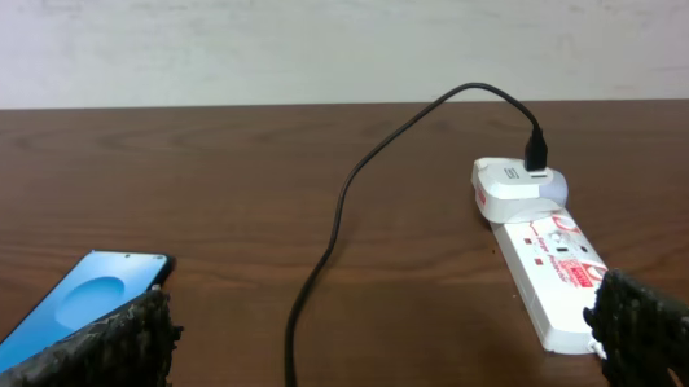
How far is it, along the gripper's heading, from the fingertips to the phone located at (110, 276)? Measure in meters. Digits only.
0.181

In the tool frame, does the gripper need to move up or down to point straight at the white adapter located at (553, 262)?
down

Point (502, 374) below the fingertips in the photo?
Yes.

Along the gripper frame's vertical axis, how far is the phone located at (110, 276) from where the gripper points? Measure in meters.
down by 0.135

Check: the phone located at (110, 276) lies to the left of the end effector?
Yes.

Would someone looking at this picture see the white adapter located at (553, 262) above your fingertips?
Yes.

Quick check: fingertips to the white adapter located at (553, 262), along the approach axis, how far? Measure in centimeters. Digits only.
17.5

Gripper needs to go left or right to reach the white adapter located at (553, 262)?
right

